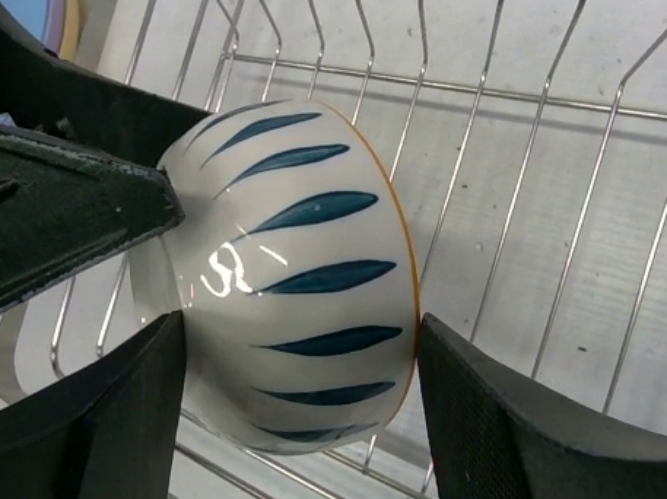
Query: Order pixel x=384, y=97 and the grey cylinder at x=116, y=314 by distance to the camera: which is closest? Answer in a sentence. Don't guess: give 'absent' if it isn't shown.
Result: absent
Query: Determine the distance from pixel x=508, y=66 to the bowl at x=299, y=272. Tell me briefly. Don't guess: give 'absent' if it isn't shown.
Result: ~0.220 metres
Query: Depth estimate for pixel x=32, y=254, please. Tell me briefly.
Result: Approximately 0.125 metres.
